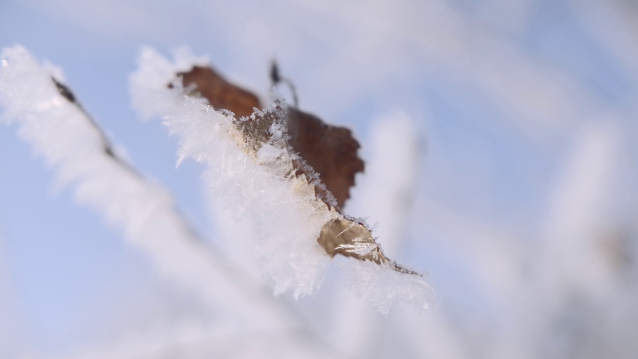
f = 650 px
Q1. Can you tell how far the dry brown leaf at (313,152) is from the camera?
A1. 7.2 cm

